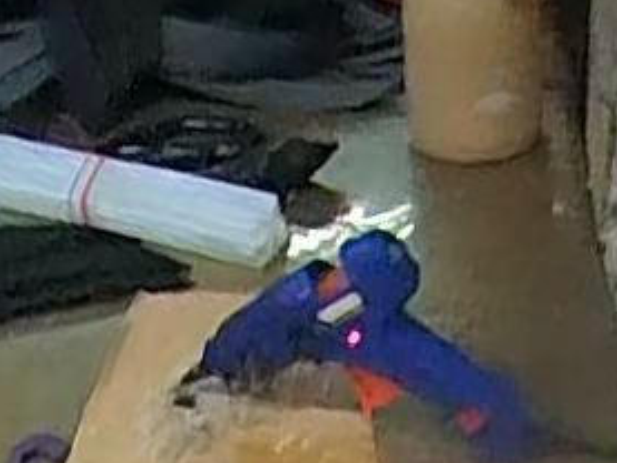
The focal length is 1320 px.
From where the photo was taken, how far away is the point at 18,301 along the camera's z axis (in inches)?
25.70

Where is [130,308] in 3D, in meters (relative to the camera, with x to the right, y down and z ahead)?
(-0.087, 0.038, 0.643)

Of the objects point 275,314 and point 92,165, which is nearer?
point 275,314

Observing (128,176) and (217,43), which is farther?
(217,43)

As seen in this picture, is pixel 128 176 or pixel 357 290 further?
pixel 128 176

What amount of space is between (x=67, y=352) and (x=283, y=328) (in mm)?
150

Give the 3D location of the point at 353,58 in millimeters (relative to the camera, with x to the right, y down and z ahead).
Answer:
(30, -115, 883)

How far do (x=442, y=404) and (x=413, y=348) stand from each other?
26 millimetres

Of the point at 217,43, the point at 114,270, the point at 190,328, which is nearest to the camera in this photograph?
the point at 190,328

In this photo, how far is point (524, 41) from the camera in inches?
31.02

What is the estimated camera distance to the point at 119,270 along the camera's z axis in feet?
2.201

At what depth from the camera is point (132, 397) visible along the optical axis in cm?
57.7

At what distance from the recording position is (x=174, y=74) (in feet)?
2.813

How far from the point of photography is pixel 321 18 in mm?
892

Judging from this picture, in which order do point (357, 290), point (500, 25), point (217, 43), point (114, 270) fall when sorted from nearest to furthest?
1. point (357, 290)
2. point (114, 270)
3. point (500, 25)
4. point (217, 43)

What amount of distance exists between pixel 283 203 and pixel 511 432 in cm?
23.7

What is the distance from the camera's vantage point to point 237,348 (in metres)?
0.530

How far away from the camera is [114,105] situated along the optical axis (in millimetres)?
825

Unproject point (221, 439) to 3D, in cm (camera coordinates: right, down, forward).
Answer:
(-3.6, 8.6, 54.3)

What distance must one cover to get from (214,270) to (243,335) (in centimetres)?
13.9

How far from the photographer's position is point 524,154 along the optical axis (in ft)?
2.564

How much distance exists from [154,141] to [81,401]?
0.836ft

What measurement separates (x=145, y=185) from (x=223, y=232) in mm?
53
